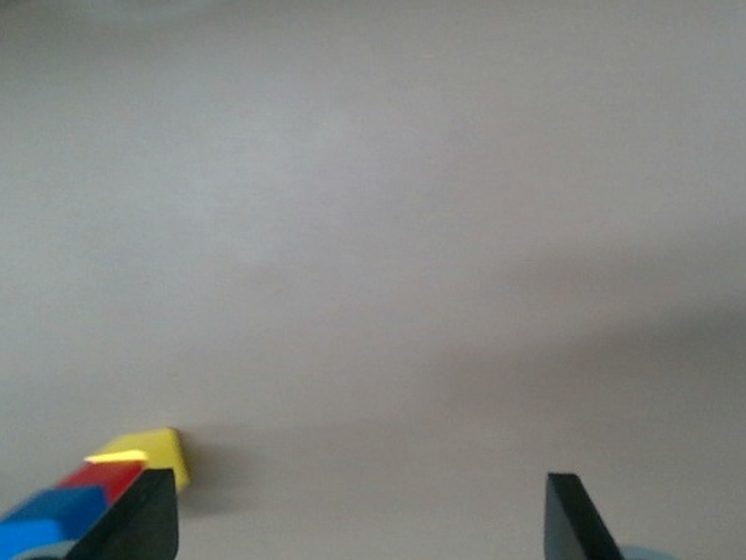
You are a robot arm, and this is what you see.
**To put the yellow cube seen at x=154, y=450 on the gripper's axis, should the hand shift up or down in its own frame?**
Down.

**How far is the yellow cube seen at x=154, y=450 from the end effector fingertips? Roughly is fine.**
About 0.40 metres.

